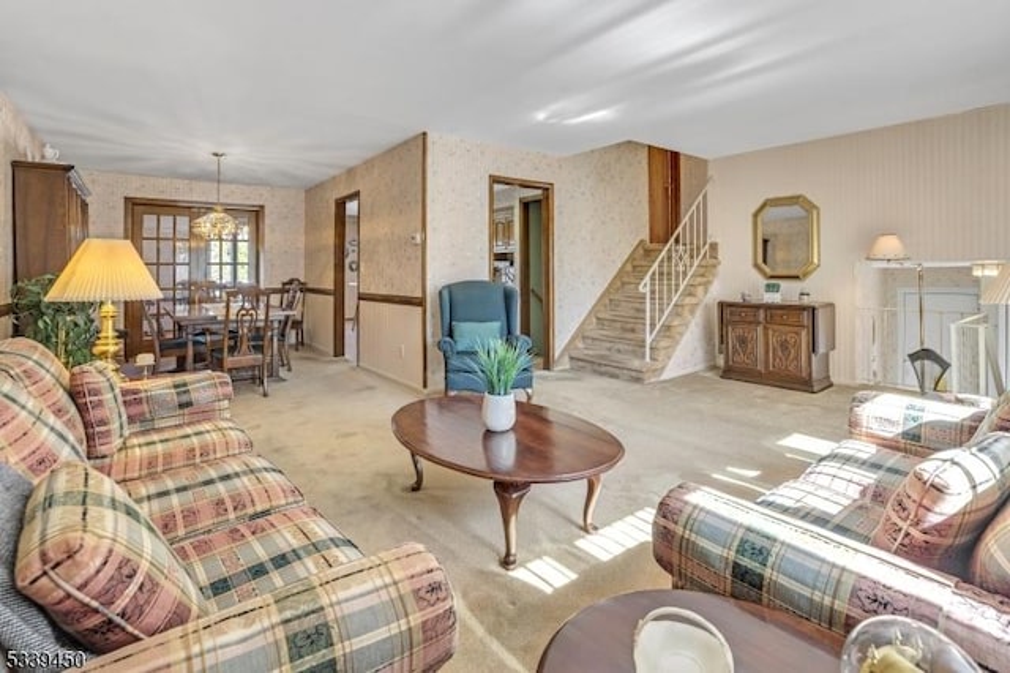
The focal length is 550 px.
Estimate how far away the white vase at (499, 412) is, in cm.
246.3
